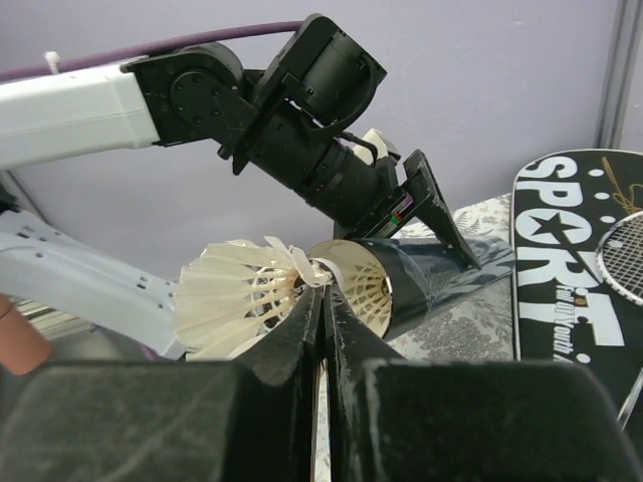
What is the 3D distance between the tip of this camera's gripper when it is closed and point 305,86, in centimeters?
18.5

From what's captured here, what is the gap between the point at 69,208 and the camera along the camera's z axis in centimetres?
63.0

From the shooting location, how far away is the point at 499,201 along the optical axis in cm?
71.5

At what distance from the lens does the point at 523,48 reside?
64.7 cm

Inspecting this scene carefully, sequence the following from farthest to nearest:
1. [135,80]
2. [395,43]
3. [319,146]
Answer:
[395,43], [319,146], [135,80]

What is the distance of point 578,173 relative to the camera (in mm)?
701

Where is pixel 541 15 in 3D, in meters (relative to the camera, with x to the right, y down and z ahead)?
(0.345, -0.368, 0.623)

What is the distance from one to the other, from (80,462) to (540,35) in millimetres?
801

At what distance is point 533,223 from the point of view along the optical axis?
61.8cm

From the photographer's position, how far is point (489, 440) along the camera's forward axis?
0.03 m

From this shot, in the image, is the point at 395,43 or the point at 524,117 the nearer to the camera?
the point at 395,43

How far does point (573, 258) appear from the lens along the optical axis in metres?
0.54

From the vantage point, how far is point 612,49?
0.68 m

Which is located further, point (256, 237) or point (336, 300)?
point (256, 237)

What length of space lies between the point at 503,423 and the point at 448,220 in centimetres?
28.1

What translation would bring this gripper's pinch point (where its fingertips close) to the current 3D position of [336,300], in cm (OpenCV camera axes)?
(0.5, -0.2, -2.4)

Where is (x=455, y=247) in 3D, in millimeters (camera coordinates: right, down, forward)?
(103, 2, 311)

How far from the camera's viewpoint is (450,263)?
295 mm

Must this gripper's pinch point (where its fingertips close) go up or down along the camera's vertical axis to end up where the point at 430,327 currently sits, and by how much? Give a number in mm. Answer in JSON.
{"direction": "down", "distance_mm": 89}

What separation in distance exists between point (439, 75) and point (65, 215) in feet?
2.14

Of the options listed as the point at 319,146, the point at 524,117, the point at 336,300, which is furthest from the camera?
the point at 524,117

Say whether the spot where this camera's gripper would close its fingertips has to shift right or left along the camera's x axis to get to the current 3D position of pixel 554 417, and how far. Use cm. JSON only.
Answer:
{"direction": "right", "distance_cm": 2.0}

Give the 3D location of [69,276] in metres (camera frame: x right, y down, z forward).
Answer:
(-0.222, 0.027, 0.339)

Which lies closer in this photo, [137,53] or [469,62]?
[137,53]

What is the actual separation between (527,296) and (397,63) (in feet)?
1.31

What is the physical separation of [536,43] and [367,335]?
2.429 feet

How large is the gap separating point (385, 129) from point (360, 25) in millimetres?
166
